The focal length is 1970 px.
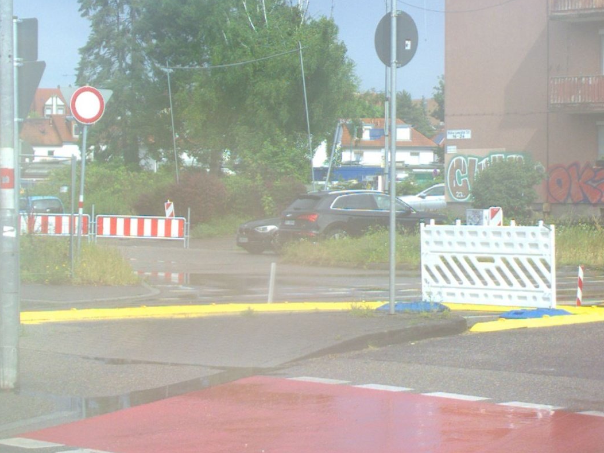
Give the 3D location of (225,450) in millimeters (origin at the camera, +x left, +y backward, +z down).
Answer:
(439, -11361, 1285)

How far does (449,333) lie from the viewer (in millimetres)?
19465

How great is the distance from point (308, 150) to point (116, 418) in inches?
2334

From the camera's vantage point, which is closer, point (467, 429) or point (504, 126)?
point (467, 429)

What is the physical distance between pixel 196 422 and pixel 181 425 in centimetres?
31

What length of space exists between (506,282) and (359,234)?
20091mm

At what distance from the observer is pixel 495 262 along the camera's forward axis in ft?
77.4

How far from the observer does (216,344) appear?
694 inches

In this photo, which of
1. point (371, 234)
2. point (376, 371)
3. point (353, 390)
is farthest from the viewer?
point (371, 234)

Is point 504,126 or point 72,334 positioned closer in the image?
point 72,334

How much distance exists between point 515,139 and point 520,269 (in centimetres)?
3981

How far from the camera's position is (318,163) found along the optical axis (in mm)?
72078

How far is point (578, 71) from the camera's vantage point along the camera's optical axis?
60953mm

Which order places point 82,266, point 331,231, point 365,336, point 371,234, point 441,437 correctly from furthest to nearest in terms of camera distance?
point 331,231
point 371,234
point 82,266
point 365,336
point 441,437

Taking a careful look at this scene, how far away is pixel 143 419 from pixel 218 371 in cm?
307

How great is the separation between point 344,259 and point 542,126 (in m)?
21.4

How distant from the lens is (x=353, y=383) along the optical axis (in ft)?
49.7

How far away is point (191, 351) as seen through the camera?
57.0ft

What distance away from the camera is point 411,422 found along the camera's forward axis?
12.8 meters

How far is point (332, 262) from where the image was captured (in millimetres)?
42383

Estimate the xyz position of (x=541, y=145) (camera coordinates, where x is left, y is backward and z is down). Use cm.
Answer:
(-757, -6208, -255)

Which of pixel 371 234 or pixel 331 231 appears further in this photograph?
pixel 331 231

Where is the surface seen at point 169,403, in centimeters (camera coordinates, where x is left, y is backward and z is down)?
(91, -1354, 121)
